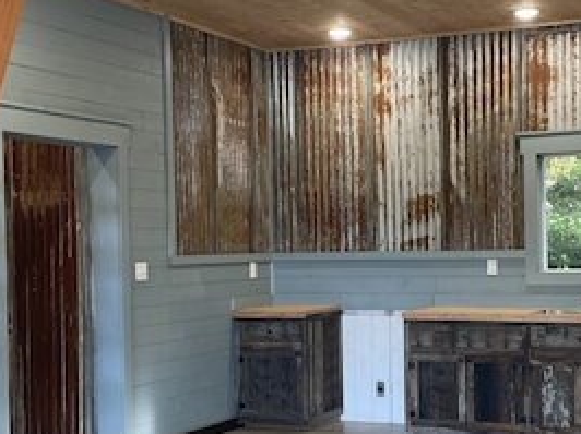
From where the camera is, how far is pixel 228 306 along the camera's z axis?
24.7ft

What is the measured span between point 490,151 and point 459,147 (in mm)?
240

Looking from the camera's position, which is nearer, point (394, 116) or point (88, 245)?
point (88, 245)

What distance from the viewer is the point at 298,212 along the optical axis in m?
8.15

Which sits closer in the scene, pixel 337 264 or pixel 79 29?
pixel 79 29

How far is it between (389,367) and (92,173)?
271 centimetres

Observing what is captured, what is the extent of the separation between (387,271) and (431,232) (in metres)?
0.48

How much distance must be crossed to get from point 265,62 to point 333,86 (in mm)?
614

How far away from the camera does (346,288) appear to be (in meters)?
7.96

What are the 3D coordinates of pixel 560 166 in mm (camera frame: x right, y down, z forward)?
(1945, -362, 7205)

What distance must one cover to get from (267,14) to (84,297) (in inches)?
88.0

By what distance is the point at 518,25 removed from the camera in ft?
23.8

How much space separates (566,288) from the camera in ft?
23.2

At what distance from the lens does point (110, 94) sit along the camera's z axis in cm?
642

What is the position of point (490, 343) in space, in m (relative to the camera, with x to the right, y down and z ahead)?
(1.34, 0.85, 6.67)

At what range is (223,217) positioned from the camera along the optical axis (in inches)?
299

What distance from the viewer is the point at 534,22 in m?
7.17

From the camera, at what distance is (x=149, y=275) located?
6.69 meters

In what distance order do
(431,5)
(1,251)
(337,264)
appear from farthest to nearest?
(337,264) → (431,5) → (1,251)

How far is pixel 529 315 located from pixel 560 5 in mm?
2049

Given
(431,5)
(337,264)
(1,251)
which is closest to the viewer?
(1,251)

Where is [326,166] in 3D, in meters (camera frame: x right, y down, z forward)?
(0.29, -0.39, 8.06)
